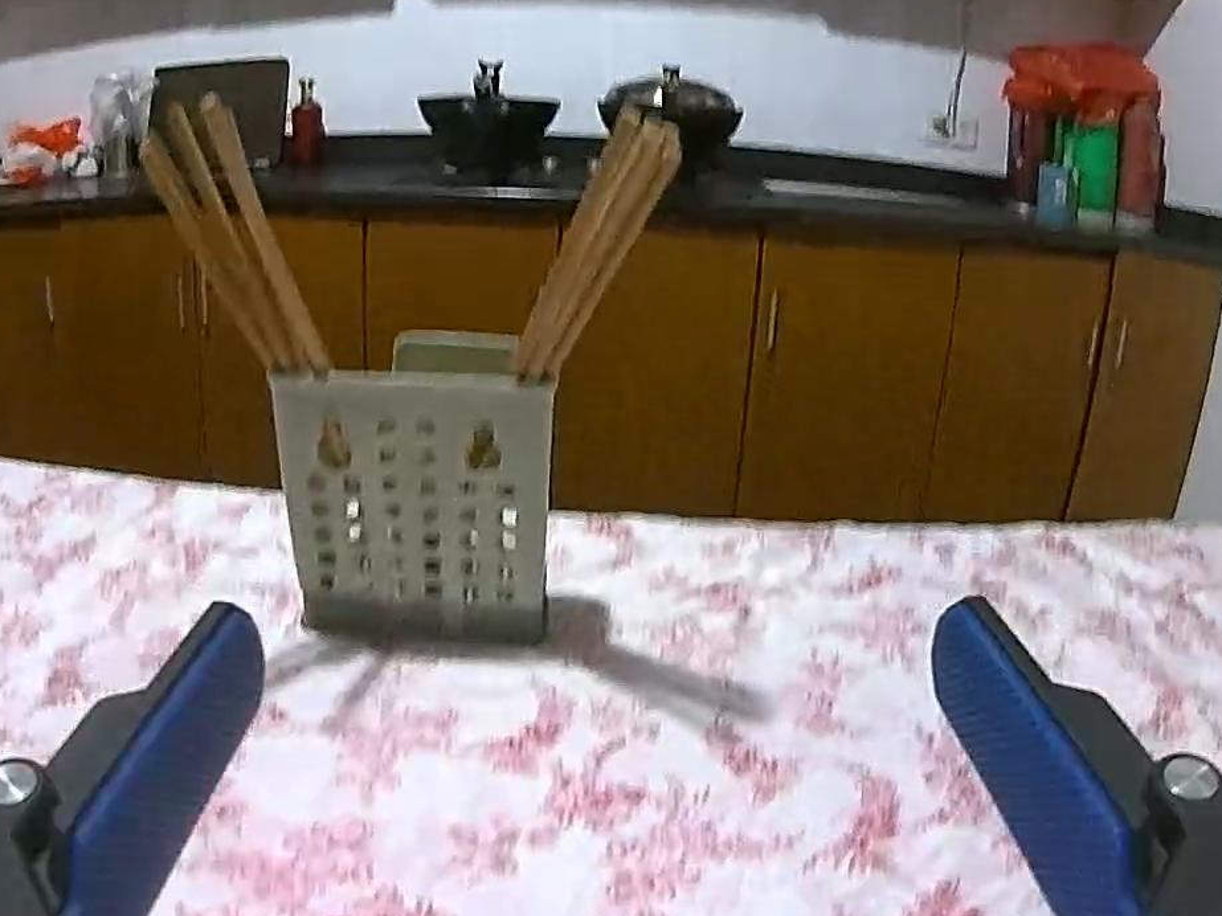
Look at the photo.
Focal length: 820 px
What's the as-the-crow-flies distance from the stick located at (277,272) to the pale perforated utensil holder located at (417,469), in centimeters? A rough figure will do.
11 cm
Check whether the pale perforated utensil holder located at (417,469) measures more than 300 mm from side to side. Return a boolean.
false
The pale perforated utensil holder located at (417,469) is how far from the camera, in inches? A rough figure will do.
14 in
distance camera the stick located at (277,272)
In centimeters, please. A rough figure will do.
32 cm
